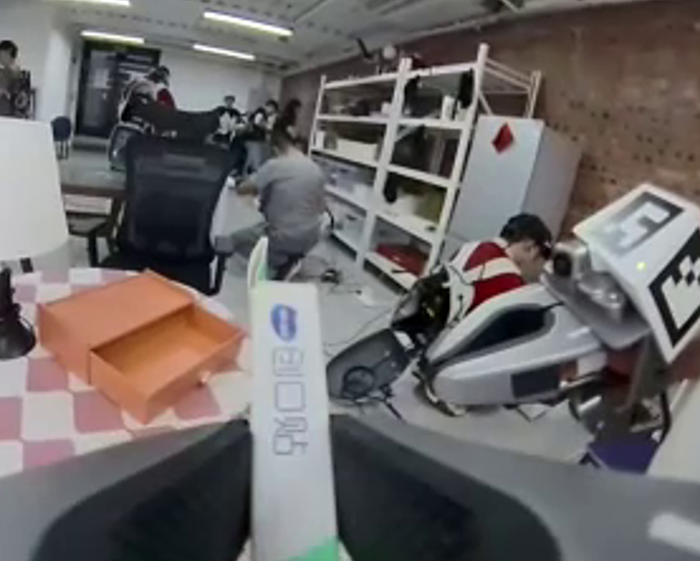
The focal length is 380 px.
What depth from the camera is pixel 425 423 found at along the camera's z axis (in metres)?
1.767

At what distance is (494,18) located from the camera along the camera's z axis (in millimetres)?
2889

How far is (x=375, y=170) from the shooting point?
3.792m

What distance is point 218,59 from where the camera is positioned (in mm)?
4994

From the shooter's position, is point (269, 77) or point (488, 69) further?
point (269, 77)

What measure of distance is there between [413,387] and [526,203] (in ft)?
4.239

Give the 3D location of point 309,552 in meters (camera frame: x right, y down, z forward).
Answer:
(-0.010, 0.086, 0.108)

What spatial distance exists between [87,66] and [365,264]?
5067mm

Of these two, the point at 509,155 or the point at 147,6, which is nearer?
the point at 509,155

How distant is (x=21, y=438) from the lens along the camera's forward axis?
350 millimetres

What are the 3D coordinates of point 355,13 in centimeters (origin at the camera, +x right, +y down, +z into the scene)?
(16.6, -311.2, 388.1)

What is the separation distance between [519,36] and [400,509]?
3700 millimetres

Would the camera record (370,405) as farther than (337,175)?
No

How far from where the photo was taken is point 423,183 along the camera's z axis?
320.8 cm

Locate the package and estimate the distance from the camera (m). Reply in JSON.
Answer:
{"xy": [296, 466], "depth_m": 0.116}

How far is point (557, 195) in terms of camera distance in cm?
243.5

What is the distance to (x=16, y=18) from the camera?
339.8 cm

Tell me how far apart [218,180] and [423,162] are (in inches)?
83.16
